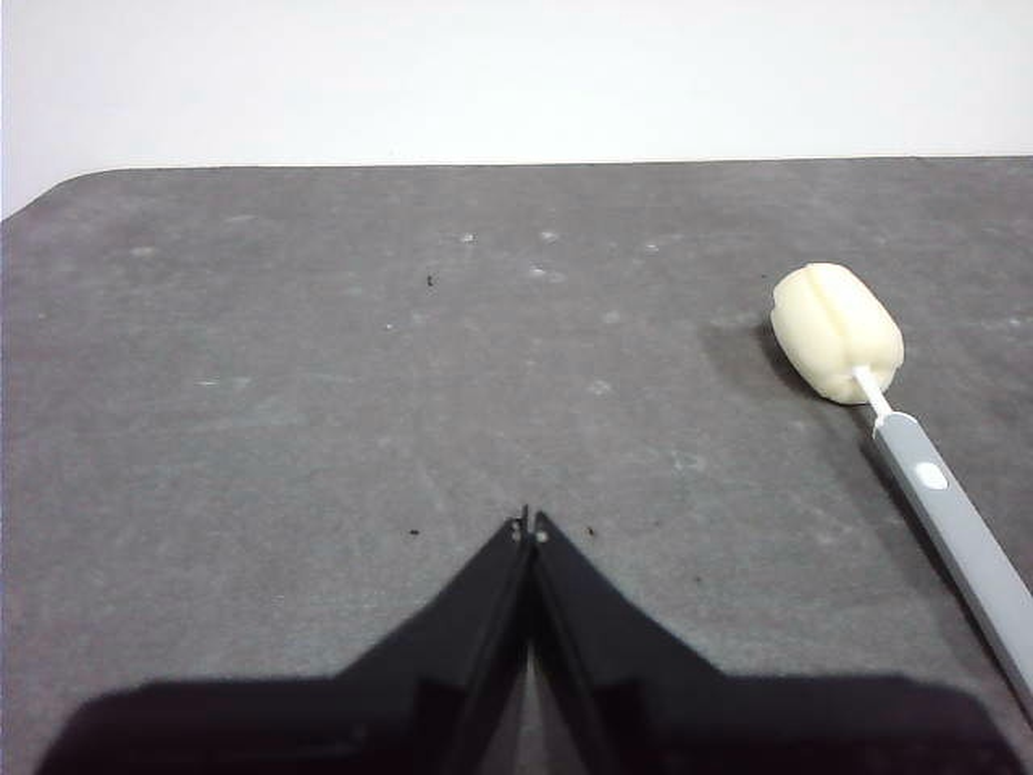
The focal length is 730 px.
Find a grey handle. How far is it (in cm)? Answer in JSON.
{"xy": [995, 593], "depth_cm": 25.7}
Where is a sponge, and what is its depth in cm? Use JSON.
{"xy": [833, 330], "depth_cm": 36.3}
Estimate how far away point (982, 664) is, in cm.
24.9
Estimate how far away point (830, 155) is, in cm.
76.0
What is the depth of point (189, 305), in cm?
45.8
